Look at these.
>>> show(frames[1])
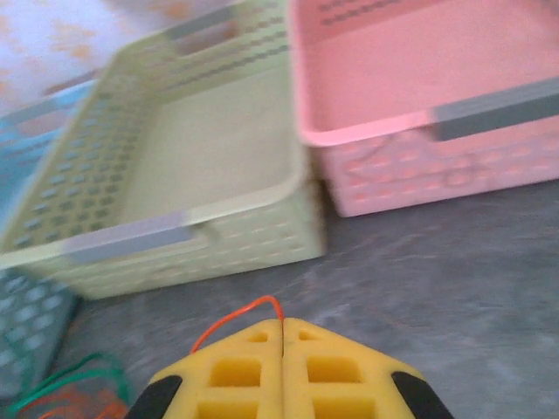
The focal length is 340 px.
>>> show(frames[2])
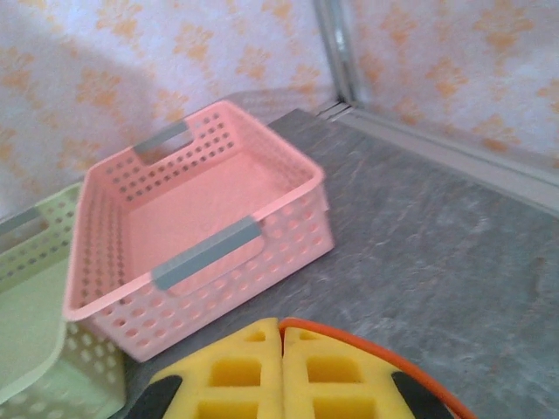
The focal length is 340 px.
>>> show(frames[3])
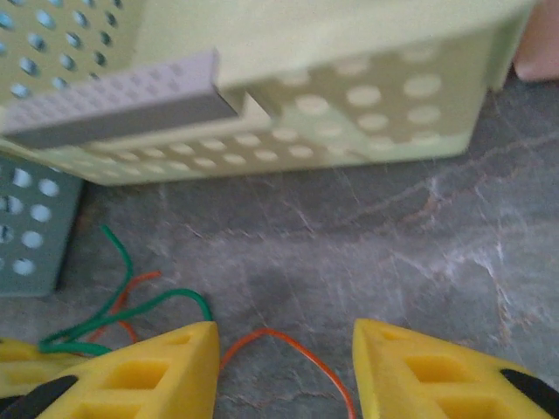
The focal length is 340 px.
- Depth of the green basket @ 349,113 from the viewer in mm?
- 98 mm
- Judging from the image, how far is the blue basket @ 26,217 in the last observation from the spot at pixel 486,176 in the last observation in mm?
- 217 mm
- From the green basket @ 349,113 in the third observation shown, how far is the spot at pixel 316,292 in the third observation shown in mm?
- 73 mm
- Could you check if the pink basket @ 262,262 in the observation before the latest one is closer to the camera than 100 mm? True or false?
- false
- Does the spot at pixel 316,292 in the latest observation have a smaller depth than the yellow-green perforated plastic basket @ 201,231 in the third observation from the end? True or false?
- true
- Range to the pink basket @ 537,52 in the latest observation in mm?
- 108 mm
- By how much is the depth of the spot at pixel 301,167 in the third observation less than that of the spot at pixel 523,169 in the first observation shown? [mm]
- 49 mm
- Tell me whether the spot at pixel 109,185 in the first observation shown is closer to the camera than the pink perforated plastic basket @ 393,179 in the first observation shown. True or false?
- false
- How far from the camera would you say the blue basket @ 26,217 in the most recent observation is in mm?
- 179 mm
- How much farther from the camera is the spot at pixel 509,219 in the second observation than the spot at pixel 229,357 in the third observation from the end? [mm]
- 199 mm
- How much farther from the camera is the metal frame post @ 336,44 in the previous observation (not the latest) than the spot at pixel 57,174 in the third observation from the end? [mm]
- 265 mm
